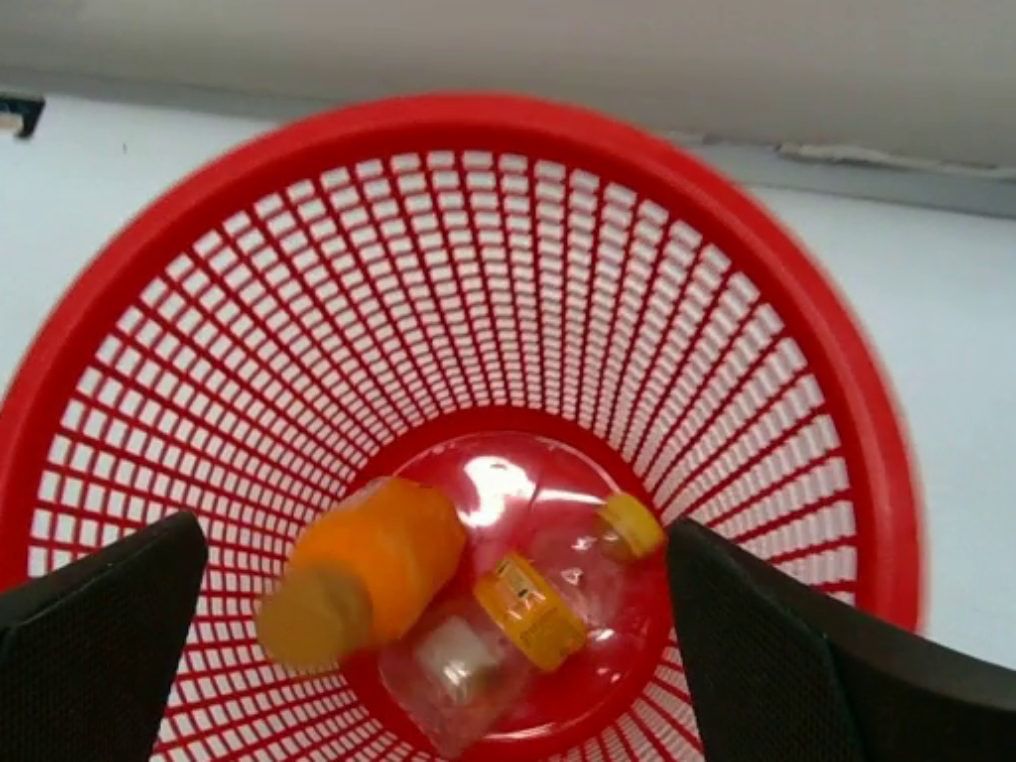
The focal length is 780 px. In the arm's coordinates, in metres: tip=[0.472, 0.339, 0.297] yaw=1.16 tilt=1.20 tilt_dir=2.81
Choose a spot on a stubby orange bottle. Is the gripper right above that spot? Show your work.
Stubby orange bottle: at (366, 568)
Spot straight below the gripper: (533, 621)
Offset right in the picture: about -0.058 m
Offset up in the picture: about 0.015 m
Picture right, in the arm's axes = (cos(yaw), sin(yaw)) = (cos(1.16), sin(1.16)) = (0.399, 0.917)
Picture up, in the arm's axes = (-sin(yaw), cos(yaw)) = (-0.917, 0.399)
Move = offset right * picture right + offset up * picture up = -0.058 * (0.399, 0.917) + 0.015 * (-0.917, 0.399) = (-0.037, -0.047) m
Target = tip + move = (0.472, 0.339) + (-0.037, -0.047) = (0.435, 0.292) m
Distance to move = sqrt((-0.037)^2 + (-0.047)^2) = 0.060 m
Lined up (within 0.02 m)? 0.060 >= 0.02, so no
